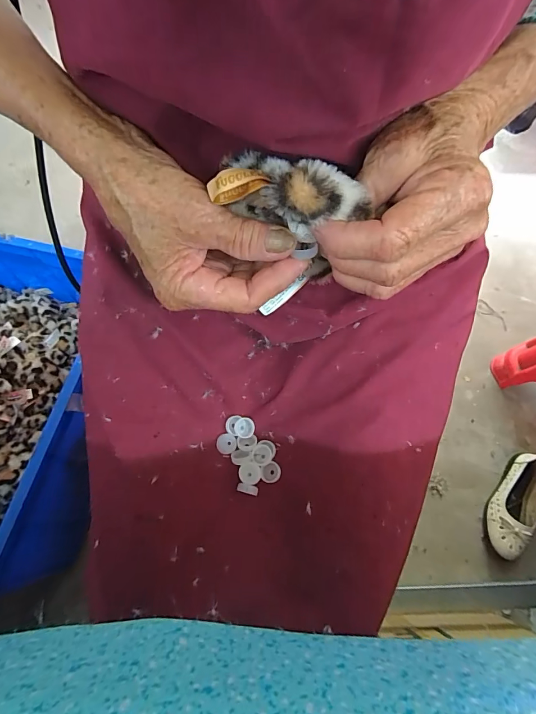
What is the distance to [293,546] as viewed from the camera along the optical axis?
0.886 feet

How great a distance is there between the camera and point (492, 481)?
33.13 inches

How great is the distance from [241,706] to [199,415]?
20.2cm

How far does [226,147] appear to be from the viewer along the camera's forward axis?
0.661 feet

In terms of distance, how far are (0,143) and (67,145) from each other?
1.505 meters

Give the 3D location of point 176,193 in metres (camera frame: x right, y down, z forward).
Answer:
(-0.047, -0.083, 0.184)

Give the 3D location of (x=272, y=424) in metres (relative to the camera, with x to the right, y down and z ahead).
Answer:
(0.004, 0.056, 0.303)

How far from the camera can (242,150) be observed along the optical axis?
0.655 feet

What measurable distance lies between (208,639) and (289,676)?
29 millimetres

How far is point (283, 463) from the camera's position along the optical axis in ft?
0.958

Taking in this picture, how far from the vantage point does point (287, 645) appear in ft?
0.399

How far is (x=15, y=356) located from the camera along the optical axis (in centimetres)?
70.3

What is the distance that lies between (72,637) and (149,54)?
218 millimetres

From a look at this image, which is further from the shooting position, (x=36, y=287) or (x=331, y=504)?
(x=36, y=287)

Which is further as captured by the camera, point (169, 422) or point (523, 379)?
point (523, 379)

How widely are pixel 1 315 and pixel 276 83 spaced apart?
0.862 meters

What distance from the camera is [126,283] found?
27.4 cm

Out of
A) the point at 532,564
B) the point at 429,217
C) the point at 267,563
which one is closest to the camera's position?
the point at 429,217

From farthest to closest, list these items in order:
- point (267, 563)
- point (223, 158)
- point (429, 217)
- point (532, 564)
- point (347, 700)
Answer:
point (532, 564), point (267, 563), point (223, 158), point (429, 217), point (347, 700)

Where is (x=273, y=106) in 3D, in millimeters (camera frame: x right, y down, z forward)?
(2, -106, 153)

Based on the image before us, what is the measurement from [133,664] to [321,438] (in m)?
0.196

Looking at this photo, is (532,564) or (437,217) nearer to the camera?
(437,217)

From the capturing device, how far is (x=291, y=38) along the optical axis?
125 millimetres
